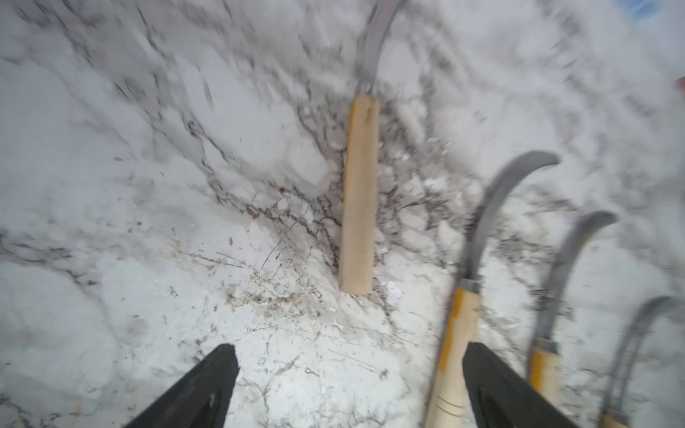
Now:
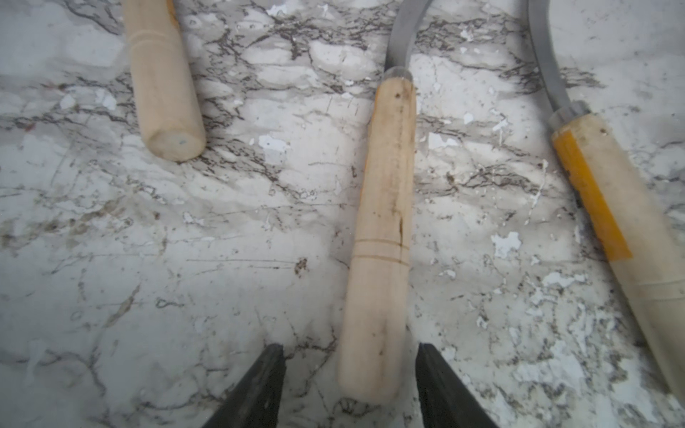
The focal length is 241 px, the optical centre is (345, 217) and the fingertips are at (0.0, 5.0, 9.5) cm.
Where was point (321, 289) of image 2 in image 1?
[389, 391]
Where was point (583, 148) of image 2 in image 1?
[543, 370]
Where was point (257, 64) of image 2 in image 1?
[404, 224]
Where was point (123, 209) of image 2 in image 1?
[300, 302]
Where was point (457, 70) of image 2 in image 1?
[510, 278]
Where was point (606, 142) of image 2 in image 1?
[555, 375]
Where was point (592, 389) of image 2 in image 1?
out of view
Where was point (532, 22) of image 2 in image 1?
[565, 261]
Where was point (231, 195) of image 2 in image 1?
[362, 316]
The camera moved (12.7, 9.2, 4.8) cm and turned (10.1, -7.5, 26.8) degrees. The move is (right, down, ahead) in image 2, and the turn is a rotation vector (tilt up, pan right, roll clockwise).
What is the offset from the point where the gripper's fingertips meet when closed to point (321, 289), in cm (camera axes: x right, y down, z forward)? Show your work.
Same point in image 1: (389, 391)
Lens distortion: small
With the camera's turn undone = (389, 391) rotated by (-10.1, 7.5, -26.8) degrees = (534, 420)
Parallax in x = 534 - 321 = 213 px
Pixels from centre = 534 - 345 = 189 px
Depth = (focal length * move right - pixels from centre * move ahead) / parallax = (241 * 12.7 - 189 * 4.8) / 213 = (3060.7 - 907.2) / 213 = 2153.5 / 213 = 10.1 cm
Right of the camera ~ -1.0 cm
Down from the camera ~ 2.8 cm
From the fingertips = (right, down, depth) - fingertips = (-1.0, 2.8, 10.1) - (0.0, 5.0, 9.5) = (-1.0, -2.2, 0.6) cm
Is that point where the fingertips would close? no
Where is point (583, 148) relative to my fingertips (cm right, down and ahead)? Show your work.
Same point in image 1: (543, 370)
Lens distortion: small, but non-square pixels can throw off triangulation
Depth by eye ~ 11.9 cm
Right of the camera ~ 11.7 cm
Down from the camera ~ -3.2 cm
From the fingertips = (right, down, depth) - fingertips = (11.7, -3.2, 11.9) - (0.0, 5.0, 9.5) = (11.7, -8.2, 2.4) cm
Is that point where the fingertips would close? no
